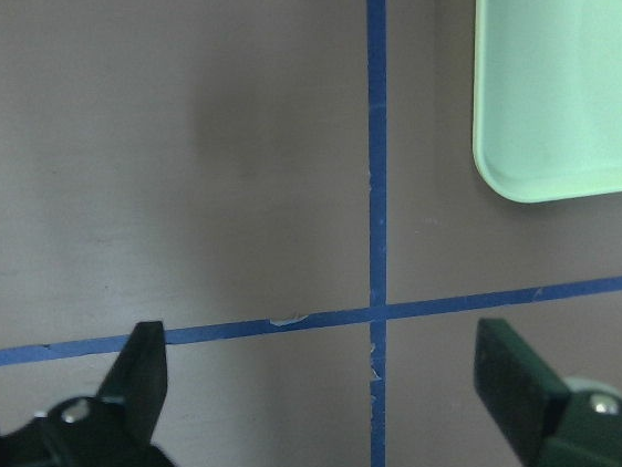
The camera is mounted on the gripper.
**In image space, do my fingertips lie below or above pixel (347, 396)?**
above

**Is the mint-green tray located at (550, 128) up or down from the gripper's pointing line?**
up

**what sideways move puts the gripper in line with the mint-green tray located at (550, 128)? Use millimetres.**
right: 131 mm

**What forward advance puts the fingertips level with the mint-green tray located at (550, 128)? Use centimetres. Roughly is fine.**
14 cm

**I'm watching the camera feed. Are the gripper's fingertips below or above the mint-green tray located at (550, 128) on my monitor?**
below

